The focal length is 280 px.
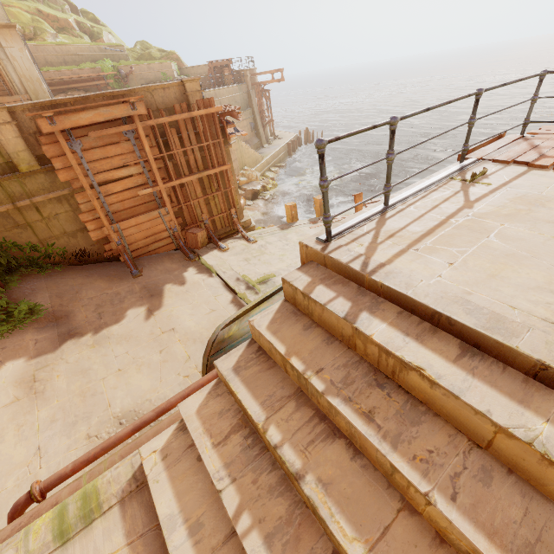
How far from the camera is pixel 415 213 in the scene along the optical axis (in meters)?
3.26

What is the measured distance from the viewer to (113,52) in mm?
23641

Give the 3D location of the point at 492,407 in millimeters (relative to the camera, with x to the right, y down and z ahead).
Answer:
(1224, 741, 1576)

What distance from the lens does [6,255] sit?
7.87 m

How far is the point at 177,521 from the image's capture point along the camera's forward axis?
2152mm

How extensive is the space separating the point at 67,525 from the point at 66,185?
8.70m

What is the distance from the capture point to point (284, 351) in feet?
8.00

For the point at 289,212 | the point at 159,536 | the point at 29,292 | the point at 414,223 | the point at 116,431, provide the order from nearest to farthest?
1. the point at 159,536
2. the point at 414,223
3. the point at 116,431
4. the point at 29,292
5. the point at 289,212

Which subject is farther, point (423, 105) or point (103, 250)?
point (423, 105)

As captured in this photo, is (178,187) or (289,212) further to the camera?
(289,212)

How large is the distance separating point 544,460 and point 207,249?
33.2ft

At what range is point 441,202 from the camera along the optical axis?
3391 mm

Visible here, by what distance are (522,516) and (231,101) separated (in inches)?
1165

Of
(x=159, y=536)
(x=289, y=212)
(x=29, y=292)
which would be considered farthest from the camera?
(x=289, y=212)

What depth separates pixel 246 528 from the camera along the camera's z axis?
6.23 feet

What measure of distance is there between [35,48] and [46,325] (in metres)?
23.2

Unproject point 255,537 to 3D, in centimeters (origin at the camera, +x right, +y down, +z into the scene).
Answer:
(-14, 174, 186)

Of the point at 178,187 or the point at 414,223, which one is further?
the point at 178,187

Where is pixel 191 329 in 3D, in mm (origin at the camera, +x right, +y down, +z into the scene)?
(-2093, 1286, 6801)

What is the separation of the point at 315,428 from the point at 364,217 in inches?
90.0

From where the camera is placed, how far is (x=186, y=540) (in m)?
2.05

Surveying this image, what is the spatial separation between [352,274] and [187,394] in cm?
320

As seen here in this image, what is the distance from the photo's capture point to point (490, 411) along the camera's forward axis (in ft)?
5.12
